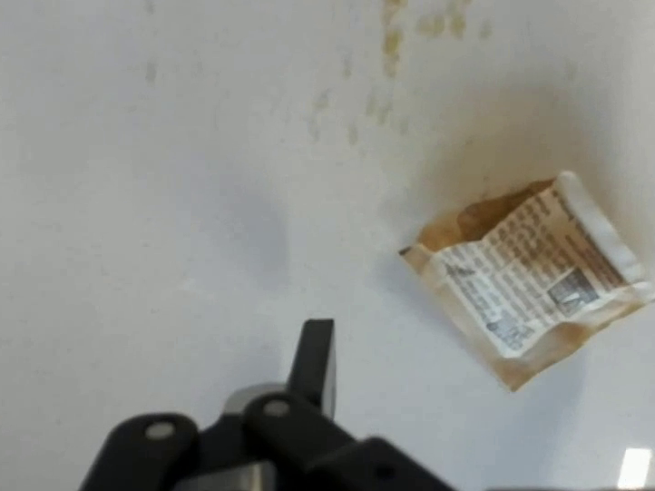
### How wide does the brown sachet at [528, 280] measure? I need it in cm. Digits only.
4.8

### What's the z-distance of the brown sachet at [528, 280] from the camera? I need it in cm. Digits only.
16.8

